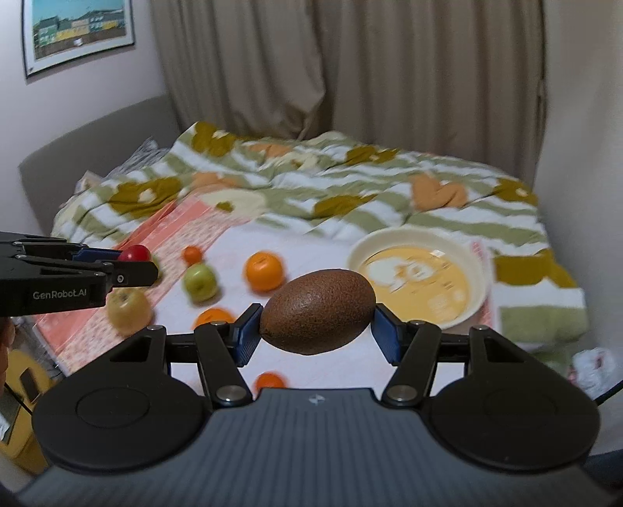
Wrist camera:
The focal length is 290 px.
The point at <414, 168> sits 42.7 in from the camera.
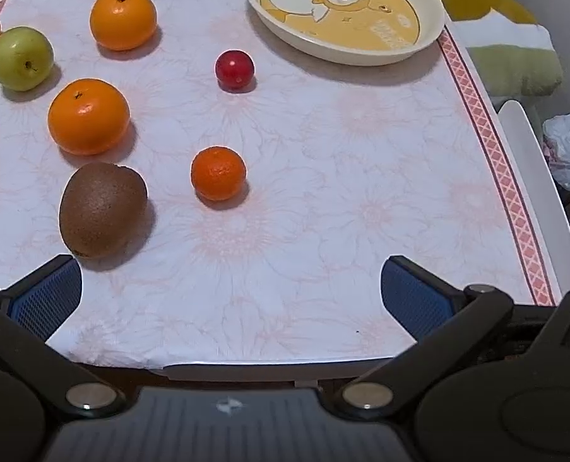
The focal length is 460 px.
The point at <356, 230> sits 12.6 in from the camera.
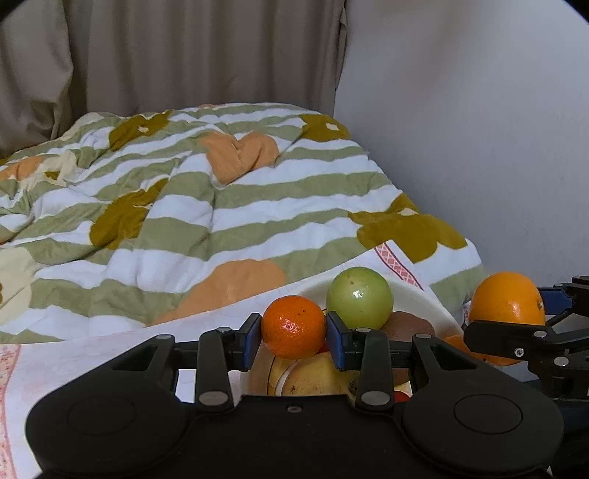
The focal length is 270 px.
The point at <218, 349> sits 3.6 in from the camera.
